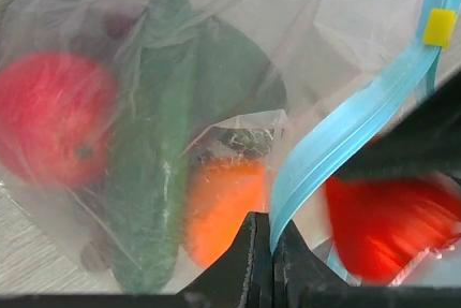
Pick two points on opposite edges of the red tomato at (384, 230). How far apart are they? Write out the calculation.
Physical size: about 5.0 cm
Edge pixels: (332, 230), (457, 230)
Size in the image = 457 - 332 = 125 px
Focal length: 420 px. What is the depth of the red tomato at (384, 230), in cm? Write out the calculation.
Distance = focal length * physical size / size in the image = 420 * 5.0 / 125 = 16.8 cm
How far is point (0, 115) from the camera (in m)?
0.244
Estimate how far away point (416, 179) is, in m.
0.169
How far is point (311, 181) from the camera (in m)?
0.128
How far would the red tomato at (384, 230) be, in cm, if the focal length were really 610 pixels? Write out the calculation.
Distance = focal length * physical size / size in the image = 610 * 5.0 / 125 = 24.4 cm
